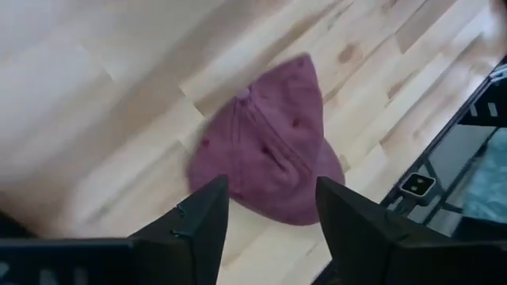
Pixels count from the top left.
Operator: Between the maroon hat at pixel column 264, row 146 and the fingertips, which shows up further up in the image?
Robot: The maroon hat at pixel column 264, row 146.
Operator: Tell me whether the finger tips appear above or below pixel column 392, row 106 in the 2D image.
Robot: Below.
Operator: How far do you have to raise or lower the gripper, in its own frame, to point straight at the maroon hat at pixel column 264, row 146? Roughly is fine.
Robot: Down by 5 cm.
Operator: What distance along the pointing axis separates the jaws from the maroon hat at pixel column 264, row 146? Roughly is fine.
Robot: About 17 cm.
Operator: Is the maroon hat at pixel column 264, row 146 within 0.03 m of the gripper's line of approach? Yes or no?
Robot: No.
